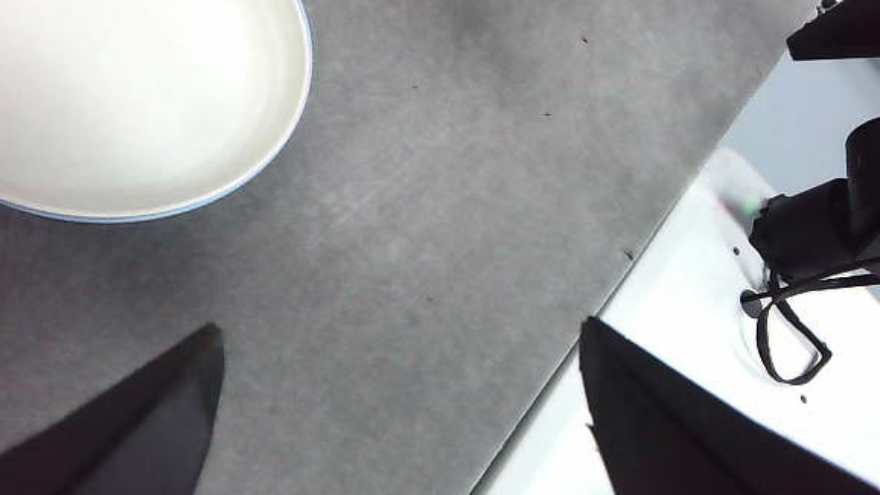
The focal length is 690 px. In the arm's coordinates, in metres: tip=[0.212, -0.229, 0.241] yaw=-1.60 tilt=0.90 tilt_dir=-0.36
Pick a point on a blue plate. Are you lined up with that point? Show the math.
Blue plate: at (119, 218)
Spot straight below the gripper: (217, 458)
Error right in the image ≈ -0.058 m
Error up in the image ≈ 0.087 m
Image right, in the arm's axes = (cos(yaw), sin(yaw)) = (cos(-1.60), sin(-1.60)) = (-0.029, -1.000)
Image up, in the arm's axes = (-sin(yaw), cos(yaw)) = (1.000, -0.029)
Move = error right × image right + error up × image up = -0.058 × (-0.029, -1.000) + 0.087 × (1.000, -0.029) = (0.089, 0.055) m
New position = tip + move = (0.212, -0.229) + (0.089, 0.055) = (0.301, -0.174) m
Length of the move = √(0.089² + 0.055²) = 0.105 m
Lined up (within 0.02 m)? 0.105 ≥ 0.02, so no
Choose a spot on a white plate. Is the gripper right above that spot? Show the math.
White plate: at (87, 22)
Spot straight below the gripper: (217, 458)
Error right in the image ≈ -0.091 m
Error up in the image ≈ 0.196 m
Image right, in the arm's axes = (cos(yaw), sin(yaw)) = (cos(-1.60), sin(-1.60)) = (-0.029, -1.000)
Image up, in the arm's axes = (-sin(yaw), cos(yaw)) = (1.000, -0.029)
Move = error right × image right + error up × image up = -0.091 × (-0.029, -1.000) + 0.196 × (1.000, -0.029) = (0.199, 0.085) m
New position = tip + move = (0.212, -0.229) + (0.199, 0.085) = (0.411, -0.144) m
Length of the move = √(0.199² + 0.085²) = 0.216 m
Lined up (within 0.02 m)? 0.216 ≥ 0.02, so no
